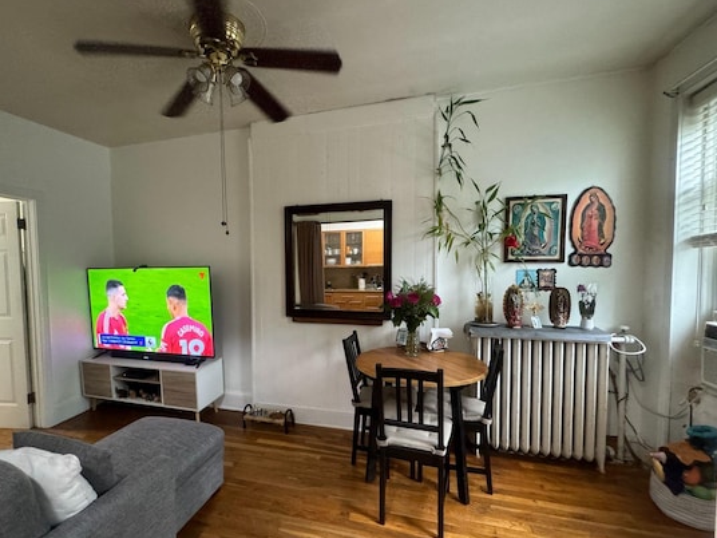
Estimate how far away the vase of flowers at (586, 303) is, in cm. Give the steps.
Opposite edges: (586, 283), (586, 329)
Actual span ≈ 30.7 cm
Span in pixels = 329 - 283 = 46 px
Focal length ≈ 350 px
Depth = focal length * actual span / span in pixels = 350 * 30.7 / 46 = 233.6 cm
